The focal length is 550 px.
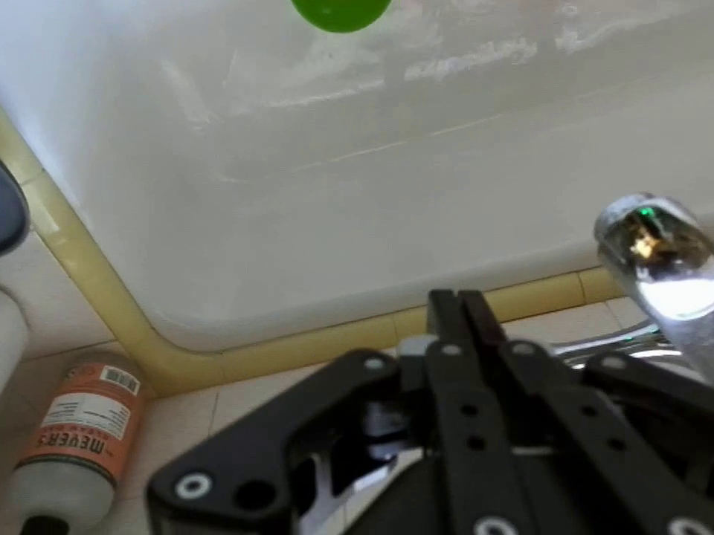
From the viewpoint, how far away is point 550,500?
8.4 centimetres

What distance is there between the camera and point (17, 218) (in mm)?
308

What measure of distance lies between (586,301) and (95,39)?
1.439 ft

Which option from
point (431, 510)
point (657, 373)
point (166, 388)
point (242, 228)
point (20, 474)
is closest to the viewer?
point (431, 510)

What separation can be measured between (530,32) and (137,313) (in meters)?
0.405

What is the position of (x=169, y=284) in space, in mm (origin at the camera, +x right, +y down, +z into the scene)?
(-156, 15, 453)

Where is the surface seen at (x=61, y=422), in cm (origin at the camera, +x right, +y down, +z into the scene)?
(-20.6, 10.8, 37.9)

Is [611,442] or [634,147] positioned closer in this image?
[611,442]

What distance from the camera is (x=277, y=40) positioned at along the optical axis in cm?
46.7

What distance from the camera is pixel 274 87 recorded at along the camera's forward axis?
48.9 centimetres

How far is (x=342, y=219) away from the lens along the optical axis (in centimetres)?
49.8

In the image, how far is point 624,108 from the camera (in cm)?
50.3

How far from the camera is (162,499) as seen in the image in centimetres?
8.0

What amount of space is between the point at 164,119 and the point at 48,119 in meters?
0.139

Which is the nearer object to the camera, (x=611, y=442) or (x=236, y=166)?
(x=611, y=442)

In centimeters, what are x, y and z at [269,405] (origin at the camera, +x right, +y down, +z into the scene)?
(-1.7, 2.7, 10.6)

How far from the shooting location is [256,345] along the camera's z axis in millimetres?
471

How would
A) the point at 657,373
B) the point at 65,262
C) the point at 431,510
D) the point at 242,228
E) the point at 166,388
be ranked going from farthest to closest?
the point at 242,228 → the point at 166,388 → the point at 65,262 → the point at 657,373 → the point at 431,510

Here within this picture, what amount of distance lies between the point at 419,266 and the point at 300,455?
37.0cm

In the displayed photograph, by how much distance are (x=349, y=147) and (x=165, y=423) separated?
0.296m

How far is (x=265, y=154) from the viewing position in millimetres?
523

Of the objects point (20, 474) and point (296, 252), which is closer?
point (20, 474)

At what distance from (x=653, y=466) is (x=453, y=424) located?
30 millimetres
